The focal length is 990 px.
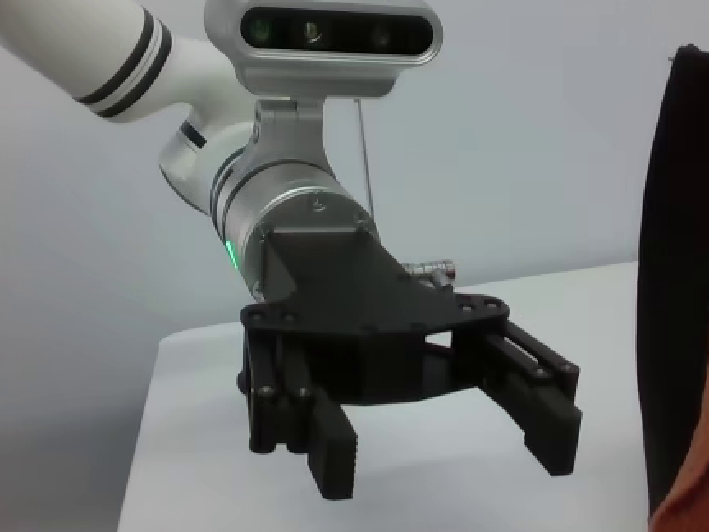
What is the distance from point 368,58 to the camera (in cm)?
41.4

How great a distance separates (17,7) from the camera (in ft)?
1.543

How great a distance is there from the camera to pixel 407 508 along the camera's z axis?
484mm

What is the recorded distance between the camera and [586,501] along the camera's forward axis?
0.470 metres

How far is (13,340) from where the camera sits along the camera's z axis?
831mm

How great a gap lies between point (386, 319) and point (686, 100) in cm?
12.1

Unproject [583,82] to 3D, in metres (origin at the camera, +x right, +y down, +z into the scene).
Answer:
(0.195, -0.156, 0.843)

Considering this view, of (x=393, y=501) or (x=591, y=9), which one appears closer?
(x=393, y=501)

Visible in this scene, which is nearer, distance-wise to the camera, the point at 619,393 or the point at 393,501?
the point at 393,501

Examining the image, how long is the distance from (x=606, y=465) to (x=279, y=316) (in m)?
0.233

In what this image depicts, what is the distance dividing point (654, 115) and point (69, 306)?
1.713 feet

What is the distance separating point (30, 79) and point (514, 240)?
422mm

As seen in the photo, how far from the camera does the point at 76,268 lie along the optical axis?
824 mm

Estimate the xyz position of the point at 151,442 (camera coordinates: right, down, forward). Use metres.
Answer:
(-0.120, 0.104, 0.595)

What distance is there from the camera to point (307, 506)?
0.497 metres

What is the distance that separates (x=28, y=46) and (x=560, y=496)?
337 mm

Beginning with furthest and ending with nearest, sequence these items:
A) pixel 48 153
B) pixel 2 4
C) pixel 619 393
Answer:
1. pixel 48 153
2. pixel 619 393
3. pixel 2 4

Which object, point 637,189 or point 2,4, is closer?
point 2,4

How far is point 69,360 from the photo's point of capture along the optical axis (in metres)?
0.841

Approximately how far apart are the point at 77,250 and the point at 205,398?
228mm

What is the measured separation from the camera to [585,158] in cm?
85.8

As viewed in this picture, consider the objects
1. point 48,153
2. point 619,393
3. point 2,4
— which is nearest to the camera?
point 2,4

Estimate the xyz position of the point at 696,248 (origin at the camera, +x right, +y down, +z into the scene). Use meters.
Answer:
(0.106, -0.005, 0.308)
